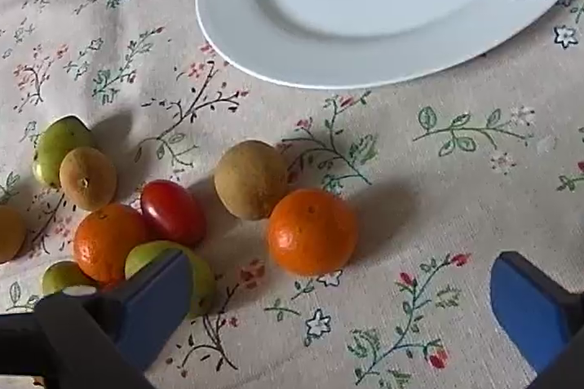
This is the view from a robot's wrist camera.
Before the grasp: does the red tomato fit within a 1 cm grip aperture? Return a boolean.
False
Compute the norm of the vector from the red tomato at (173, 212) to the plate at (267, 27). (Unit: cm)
10.1 cm.
